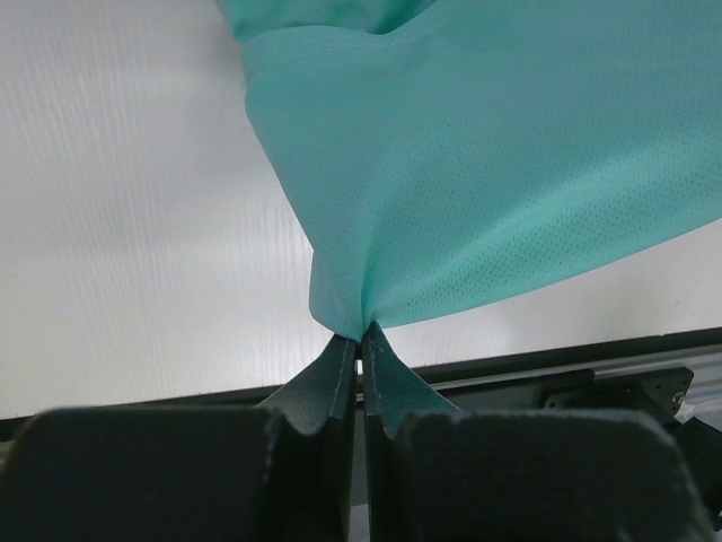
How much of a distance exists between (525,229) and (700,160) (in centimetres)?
5.4

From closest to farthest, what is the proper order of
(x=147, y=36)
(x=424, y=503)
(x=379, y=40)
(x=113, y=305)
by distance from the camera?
1. (x=424, y=503)
2. (x=379, y=40)
3. (x=147, y=36)
4. (x=113, y=305)

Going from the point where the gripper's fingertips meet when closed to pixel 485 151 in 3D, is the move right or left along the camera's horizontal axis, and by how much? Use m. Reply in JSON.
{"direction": "right", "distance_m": 0.044}

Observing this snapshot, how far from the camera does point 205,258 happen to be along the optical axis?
0.311m

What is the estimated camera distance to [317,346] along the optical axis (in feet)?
1.196

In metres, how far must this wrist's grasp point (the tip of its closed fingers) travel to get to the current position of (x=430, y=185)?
0.055

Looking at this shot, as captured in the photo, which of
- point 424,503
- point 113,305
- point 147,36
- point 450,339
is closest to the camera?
point 424,503

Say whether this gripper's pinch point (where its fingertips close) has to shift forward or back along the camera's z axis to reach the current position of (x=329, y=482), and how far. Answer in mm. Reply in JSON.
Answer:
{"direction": "back", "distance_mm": 98}

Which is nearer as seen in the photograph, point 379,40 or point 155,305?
point 379,40

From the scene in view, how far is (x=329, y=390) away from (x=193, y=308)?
26.4cm

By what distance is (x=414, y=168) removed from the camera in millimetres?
143

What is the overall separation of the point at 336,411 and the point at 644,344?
0.489 meters

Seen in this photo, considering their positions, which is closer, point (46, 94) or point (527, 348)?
point (46, 94)

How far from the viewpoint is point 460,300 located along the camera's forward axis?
140 mm

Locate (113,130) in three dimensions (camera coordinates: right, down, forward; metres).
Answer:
(-0.146, -0.091, 0.263)

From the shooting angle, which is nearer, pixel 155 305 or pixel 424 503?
pixel 424 503

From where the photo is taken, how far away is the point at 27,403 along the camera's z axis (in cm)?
32.7

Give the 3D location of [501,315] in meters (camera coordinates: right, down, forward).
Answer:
(0.130, 0.030, 0.394)

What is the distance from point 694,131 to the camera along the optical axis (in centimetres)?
12.7

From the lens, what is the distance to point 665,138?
12.9cm

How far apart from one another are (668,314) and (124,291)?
1.640ft

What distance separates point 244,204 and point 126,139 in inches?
3.12

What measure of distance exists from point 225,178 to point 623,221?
236 mm

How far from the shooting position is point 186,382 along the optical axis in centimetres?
35.1

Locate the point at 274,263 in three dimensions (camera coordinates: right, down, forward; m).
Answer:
(-0.060, -0.013, 0.325)

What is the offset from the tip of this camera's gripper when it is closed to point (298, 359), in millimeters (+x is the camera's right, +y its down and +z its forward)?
(-47, 47, 217)

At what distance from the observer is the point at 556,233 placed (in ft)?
0.444
